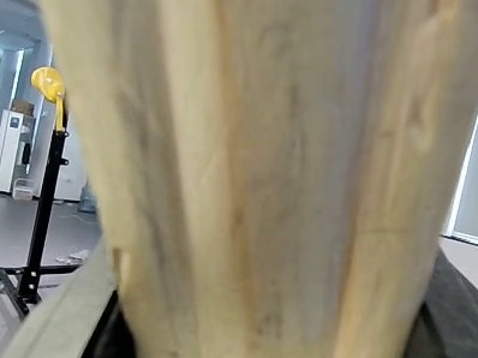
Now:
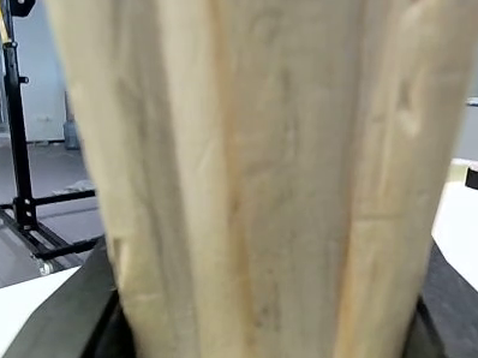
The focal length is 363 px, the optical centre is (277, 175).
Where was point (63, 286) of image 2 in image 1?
on the gripper
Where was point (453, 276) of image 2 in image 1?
on the gripper
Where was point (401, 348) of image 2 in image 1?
on the gripper
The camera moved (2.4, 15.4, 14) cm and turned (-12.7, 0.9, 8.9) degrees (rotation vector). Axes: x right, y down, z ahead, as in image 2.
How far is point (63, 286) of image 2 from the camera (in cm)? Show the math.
Match in image 1: it moves with the camera, so can't triangulate
Estimated depth ≈ 6.3 cm
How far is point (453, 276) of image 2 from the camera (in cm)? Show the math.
Match in image 1: it moves with the camera, so can't triangulate
Estimated depth ≈ 6.7 cm
